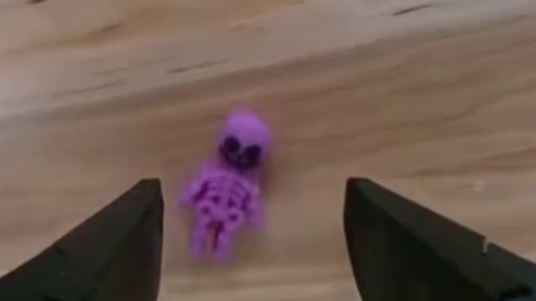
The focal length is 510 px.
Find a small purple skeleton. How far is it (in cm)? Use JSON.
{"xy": [232, 183], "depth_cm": 11.8}
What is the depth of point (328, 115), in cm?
11.4
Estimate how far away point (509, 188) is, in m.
0.116
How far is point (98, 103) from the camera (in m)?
0.117
